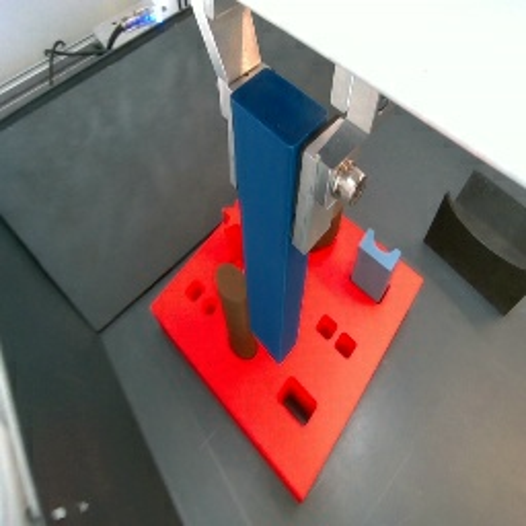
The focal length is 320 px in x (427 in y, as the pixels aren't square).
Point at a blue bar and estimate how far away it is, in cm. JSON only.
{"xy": [274, 120], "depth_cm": 11.9}
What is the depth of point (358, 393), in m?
0.32
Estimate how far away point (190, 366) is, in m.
0.40
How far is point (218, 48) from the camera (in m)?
0.12
